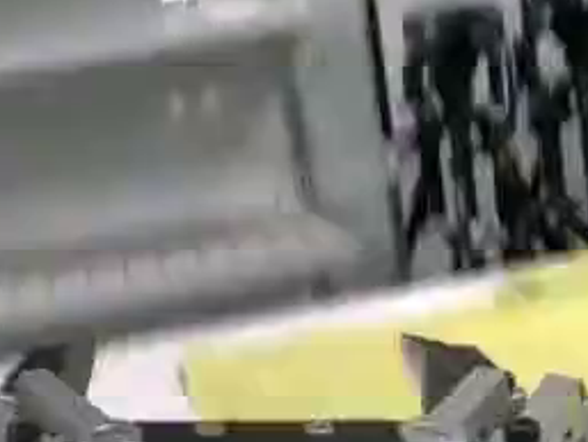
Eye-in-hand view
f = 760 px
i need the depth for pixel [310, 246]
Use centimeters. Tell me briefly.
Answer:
Along the camera's viewing axis, pixel [310, 246] is 113.3 cm out.
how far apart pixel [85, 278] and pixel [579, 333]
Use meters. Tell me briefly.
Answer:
The estimated distance from pixel [579, 333] to pixel [85, 278] is 0.770 m.
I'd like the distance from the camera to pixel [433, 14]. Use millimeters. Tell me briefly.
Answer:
In this image, the depth of pixel [433, 14] is roughly 1313 mm.
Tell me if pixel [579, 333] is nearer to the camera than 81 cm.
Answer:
Yes
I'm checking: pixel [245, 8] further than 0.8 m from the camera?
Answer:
Yes
